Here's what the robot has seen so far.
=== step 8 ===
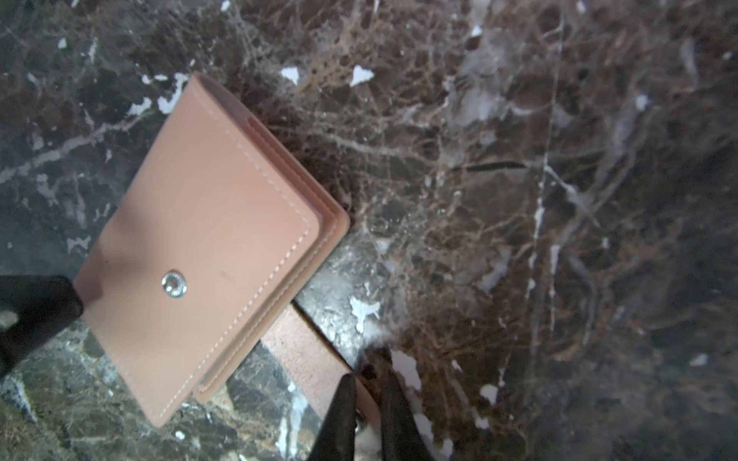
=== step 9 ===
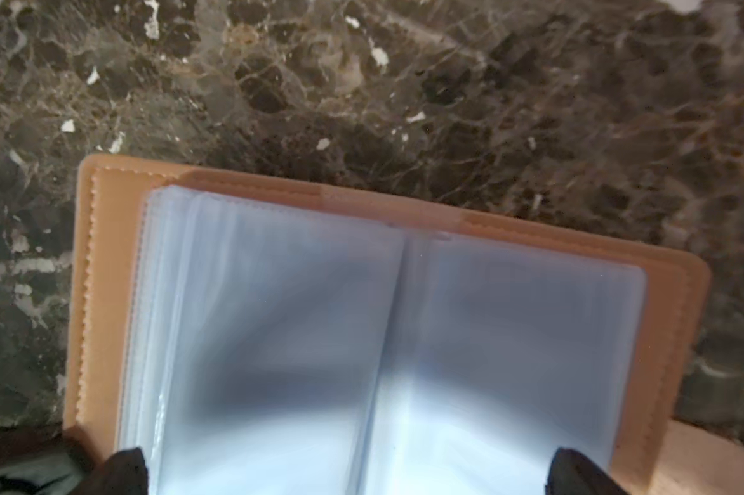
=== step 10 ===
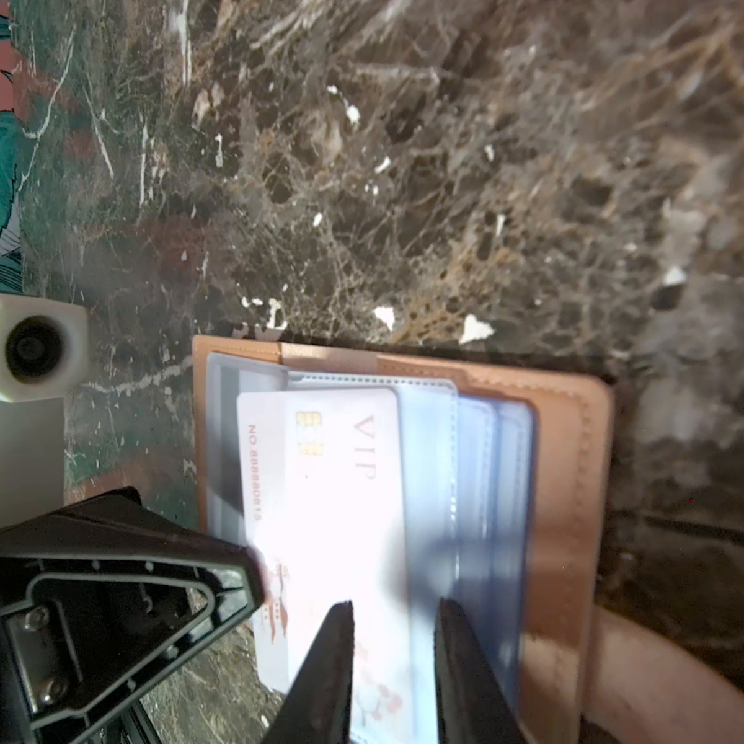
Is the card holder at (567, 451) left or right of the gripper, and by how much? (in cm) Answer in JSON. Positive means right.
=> {"right_cm": 3.4}
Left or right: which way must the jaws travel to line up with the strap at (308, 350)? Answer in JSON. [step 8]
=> {"estimate": "left"}
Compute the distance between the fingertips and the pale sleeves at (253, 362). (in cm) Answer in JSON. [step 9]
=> {"estimate_cm": 3.5}
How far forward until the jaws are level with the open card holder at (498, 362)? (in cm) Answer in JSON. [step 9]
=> {"estimate_cm": 2.4}
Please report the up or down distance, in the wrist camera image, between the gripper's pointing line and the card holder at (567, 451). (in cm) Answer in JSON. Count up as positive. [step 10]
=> {"up_cm": 4.3}
